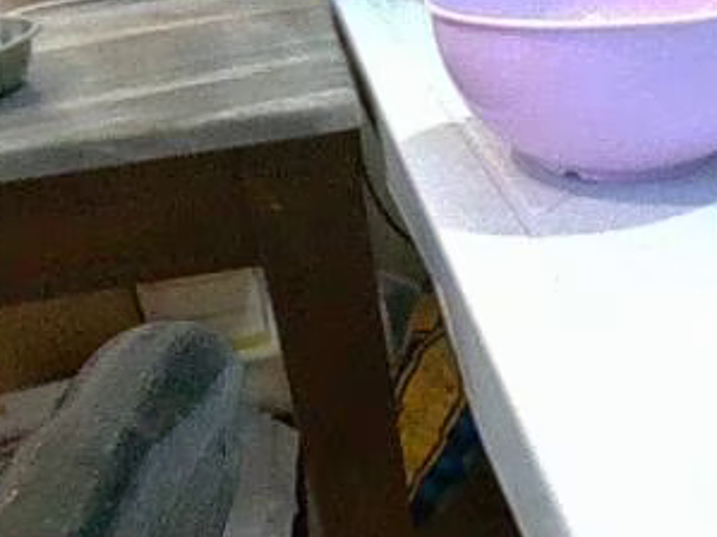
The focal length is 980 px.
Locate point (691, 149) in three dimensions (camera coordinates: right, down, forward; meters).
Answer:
(0.116, -0.042, 0.331)

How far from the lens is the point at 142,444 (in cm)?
7.7

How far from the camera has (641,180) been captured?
1.167ft

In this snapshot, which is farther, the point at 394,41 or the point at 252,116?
the point at 394,41

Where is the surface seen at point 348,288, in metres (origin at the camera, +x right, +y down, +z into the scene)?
(-0.005, 0.012, 0.590)

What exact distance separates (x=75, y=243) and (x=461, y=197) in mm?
267

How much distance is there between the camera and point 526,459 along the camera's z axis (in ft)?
0.752

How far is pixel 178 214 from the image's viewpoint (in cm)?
55.1

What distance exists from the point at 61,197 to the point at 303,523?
0.550m

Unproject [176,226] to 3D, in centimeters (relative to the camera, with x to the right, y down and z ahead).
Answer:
(-9.9, -2.3, 55.6)

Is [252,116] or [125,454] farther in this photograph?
[252,116]

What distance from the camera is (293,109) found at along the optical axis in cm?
51.8

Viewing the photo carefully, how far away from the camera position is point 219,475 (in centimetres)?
9.7

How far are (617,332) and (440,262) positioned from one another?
0.092m

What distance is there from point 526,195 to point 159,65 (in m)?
0.336

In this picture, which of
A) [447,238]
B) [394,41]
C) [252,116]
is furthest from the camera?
[394,41]

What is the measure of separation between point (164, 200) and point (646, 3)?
0.888 feet

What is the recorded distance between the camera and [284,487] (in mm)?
981

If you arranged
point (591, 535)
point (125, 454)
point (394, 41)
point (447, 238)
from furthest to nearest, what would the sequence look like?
1. point (394, 41)
2. point (447, 238)
3. point (591, 535)
4. point (125, 454)

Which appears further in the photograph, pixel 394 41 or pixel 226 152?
pixel 394 41

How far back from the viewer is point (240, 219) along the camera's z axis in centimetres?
55.8

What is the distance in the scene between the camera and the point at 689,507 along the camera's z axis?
0.194 meters

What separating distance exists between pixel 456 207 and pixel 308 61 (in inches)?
10.29
